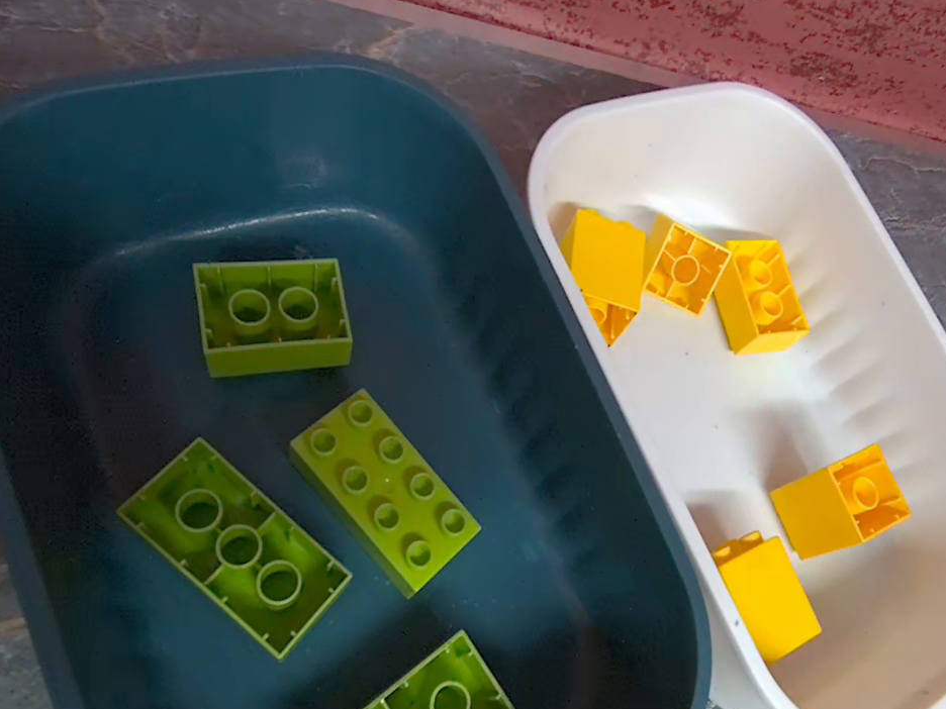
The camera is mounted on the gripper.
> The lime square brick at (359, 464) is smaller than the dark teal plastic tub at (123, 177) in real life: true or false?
true
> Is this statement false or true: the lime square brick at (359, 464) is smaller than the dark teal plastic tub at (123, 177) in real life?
true
